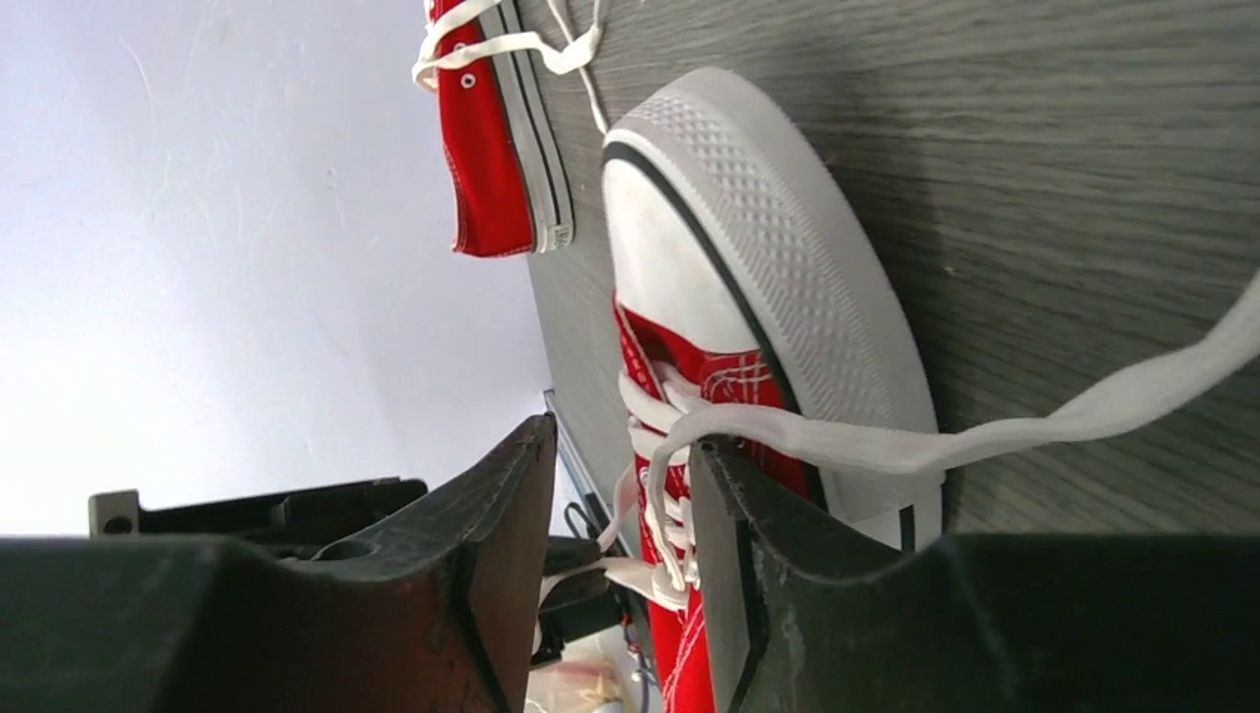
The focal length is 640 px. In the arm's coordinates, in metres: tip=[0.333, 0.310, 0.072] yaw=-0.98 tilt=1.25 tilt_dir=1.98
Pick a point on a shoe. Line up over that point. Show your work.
Shoe: at (767, 342)
Going straight down, the gripper lands at: (835, 378)
Error right in the image ≈ 0.020 m, ignoring height (the point only appears left of the landing spot because of the viewpoint)
Error up in the image ≈ 0.036 m
Image right, in the arm's axes = (cos(yaw), sin(yaw)) = (cos(-0.98), sin(-0.98)) = (0.557, -0.830)
Image up, in the arm's axes = (-sin(yaw), cos(yaw)) = (0.830, 0.557)
Move = error right × image right + error up × image up = 0.020 × (0.557, -0.830) + 0.036 × (0.830, 0.557) = (0.041, 0.003) m
Target = tip + move = (0.333, 0.310) + (0.041, 0.003) = (0.374, 0.313) m
Distance to move = √(0.041² + 0.003²) = 0.041 m
Already lined up (within 0.02 m)? 0.041 ≥ 0.02, so no
